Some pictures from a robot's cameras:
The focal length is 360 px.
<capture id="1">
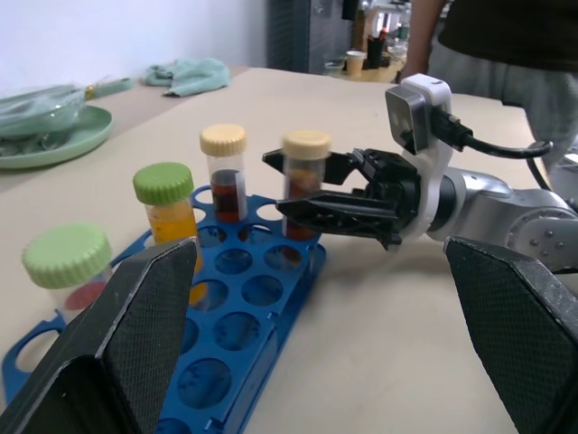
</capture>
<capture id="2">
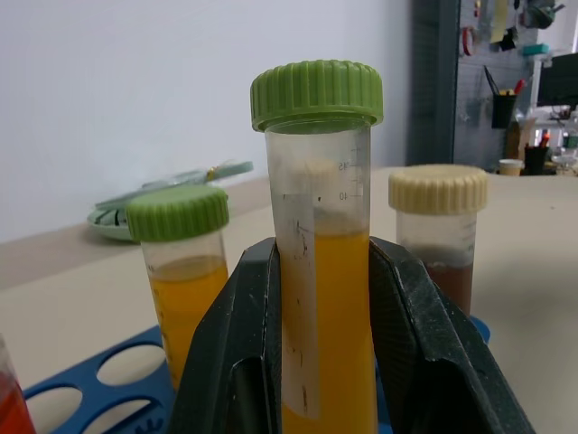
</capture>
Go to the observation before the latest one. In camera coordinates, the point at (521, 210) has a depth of 24 centimeters.
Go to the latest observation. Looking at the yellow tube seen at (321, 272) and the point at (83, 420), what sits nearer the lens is the yellow tube seen at (321, 272).
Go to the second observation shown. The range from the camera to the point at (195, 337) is 6 centimeters.
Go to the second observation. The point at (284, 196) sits 9 centimeters from the camera.
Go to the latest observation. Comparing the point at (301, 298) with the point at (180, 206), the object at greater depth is the point at (180, 206).
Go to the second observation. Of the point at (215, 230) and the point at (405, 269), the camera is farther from the point at (215, 230).
